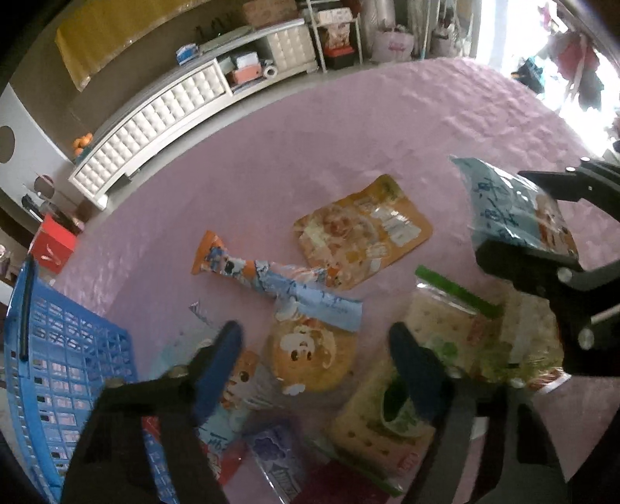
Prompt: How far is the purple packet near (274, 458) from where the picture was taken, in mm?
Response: 104 millimetres

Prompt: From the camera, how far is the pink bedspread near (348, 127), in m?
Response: 0.231 metres

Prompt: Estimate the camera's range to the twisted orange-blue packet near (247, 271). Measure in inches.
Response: 6.1 inches

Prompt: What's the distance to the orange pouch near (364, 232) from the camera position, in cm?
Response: 17.3 centimetres

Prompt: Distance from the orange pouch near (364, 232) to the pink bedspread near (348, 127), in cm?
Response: 13.8 centimetres

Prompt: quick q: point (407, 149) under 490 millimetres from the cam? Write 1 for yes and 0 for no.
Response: 1

